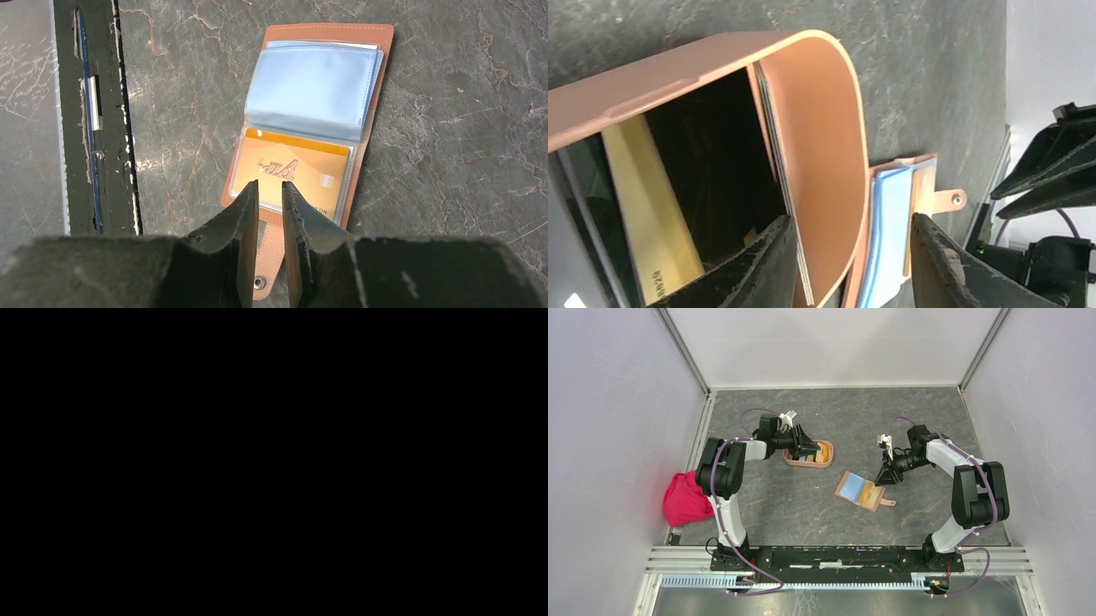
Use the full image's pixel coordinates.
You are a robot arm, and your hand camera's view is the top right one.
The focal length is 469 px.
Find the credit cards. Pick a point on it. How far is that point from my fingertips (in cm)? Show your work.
Where the fingertips would meet: at (851, 220), depth ≈ 14.9 cm
Credit cards: at (651, 226), depth ≈ 13.5 cm
Forward = object depth − fingertip depth = 13.5 − 14.9 = -1.4 cm
Right of the fingertips ≈ -5.8 cm
Down from the fingertips ≈ 0.0 cm
Distance = √(forward² + right² + down²) = √((-1.4)² + (-5.8)² + 0.0²) = 6.0 cm
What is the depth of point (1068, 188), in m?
0.35
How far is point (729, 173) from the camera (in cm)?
15.5
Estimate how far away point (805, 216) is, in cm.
20.3
